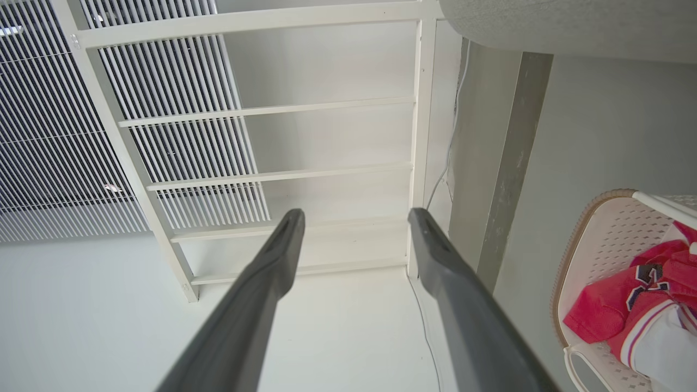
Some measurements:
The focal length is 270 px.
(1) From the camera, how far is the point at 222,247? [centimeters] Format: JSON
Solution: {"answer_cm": 109.3}
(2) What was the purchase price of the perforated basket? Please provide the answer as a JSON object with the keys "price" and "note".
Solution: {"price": null, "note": "The price cannot be determined from the photo."}
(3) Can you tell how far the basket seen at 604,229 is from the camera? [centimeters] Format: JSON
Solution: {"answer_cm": 35.9}
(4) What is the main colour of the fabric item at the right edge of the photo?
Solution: Red, with some white.
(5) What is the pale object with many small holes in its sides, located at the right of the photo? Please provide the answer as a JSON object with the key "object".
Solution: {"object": "basket"}
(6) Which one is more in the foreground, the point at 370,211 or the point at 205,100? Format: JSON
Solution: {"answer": "point at 205,100"}
